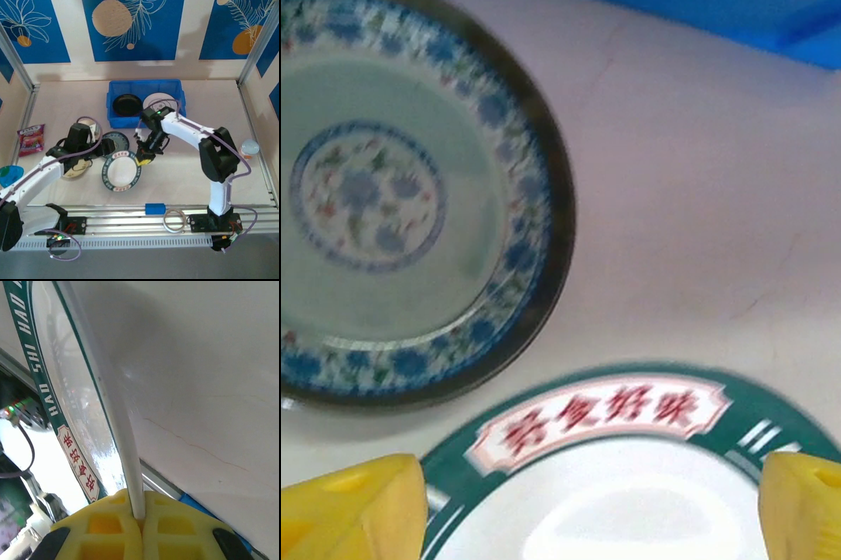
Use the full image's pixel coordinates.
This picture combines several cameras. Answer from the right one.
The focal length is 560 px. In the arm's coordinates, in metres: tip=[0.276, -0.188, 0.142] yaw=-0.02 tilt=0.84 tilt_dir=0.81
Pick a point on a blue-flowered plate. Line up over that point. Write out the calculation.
Blue-flowered plate: pixel (356, 191)
Going straight down, the gripper lands at: (389, 420)
Offset right in the image ≈ -0.012 m
Offset up in the image ≈ 0.079 m
Image right, in the arm's axes = (cos(yaw), sin(yaw)) = (cos(-0.02), sin(-0.02)) = (1.000, -0.020)
Image up, in the arm's axes = (-sin(yaw), cos(yaw)) = (0.020, 1.000)
Move = offset right × image right + offset up × image up = -0.012 × (1.000, -0.020) + 0.079 × (0.020, 1.000) = (-0.010, 0.079) m
Goal = tip + move = (0.276, -0.188) + (-0.010, 0.079) = (0.266, -0.109) m
Distance to move = √((-0.010)² + 0.079²) = 0.080 m
Already lined up (within 0.02 m)? 0.080 ≥ 0.02, so no
